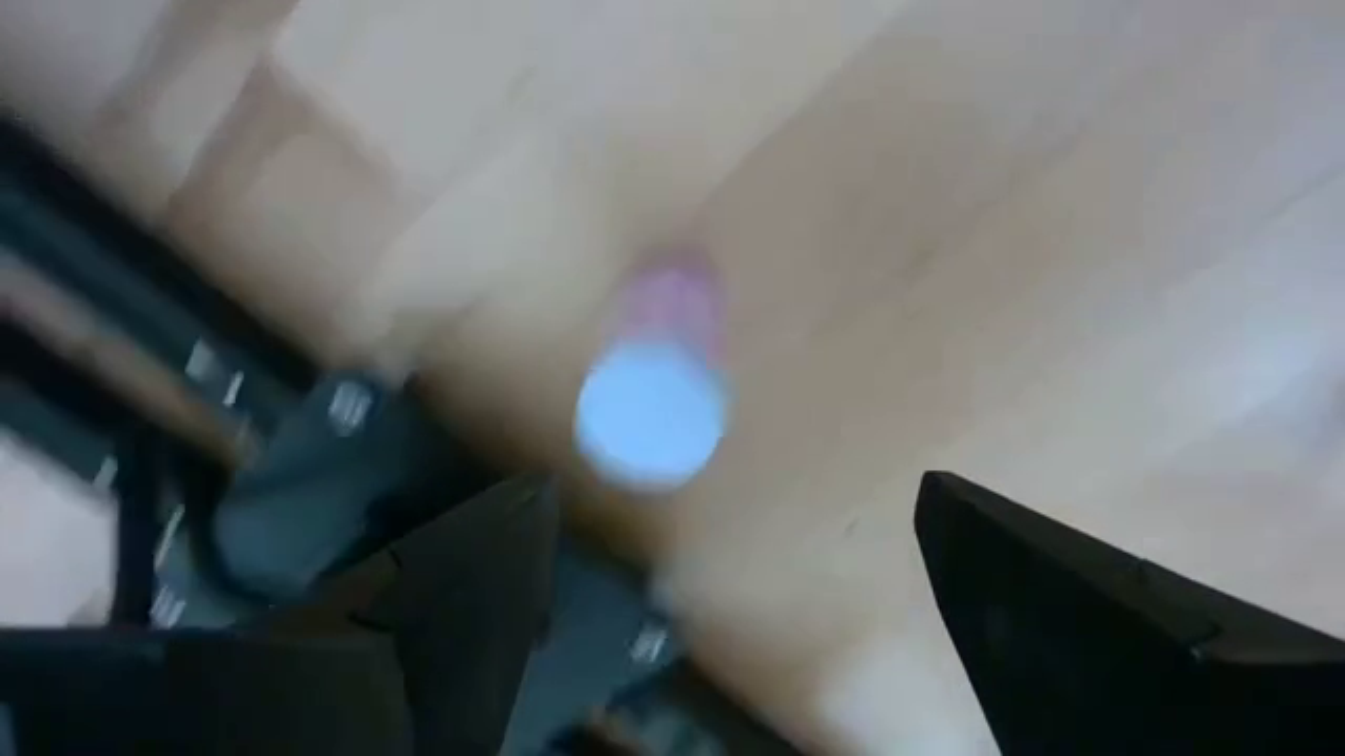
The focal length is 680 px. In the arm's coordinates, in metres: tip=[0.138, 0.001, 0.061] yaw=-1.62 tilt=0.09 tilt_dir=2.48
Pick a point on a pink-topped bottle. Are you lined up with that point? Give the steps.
Pink-topped bottle: at (656, 400)
Going straight down, the gripper lands at: (732, 332)
Gap right in the picture ≈ -0.014 m
Gap up in the picture ≈ 0.009 m, after correcting for the viewing angle (in raw pixels, the point is below the landing spot)
Picture right, in the arm's axes = (cos(yaw), sin(yaw)) = (cos(-1.62), sin(-1.62)) = (-0.049, -0.999)
Picture up, in the arm's axes = (-sin(yaw), cos(yaw)) = (0.999, -0.049)
Move = gap right × picture right + gap up × picture up = -0.014 × (-0.049, -0.999) + 0.009 × (0.999, -0.049) = (0.010, 0.014) m
Goal = tip + move = (0.138, 0.001) + (0.010, 0.014) = (0.148, 0.015) m
Length of the move = √(0.010² + 0.014²) = 0.017 m
Lined up (within 0.02 m)? 0.017 < 0.02, so yes
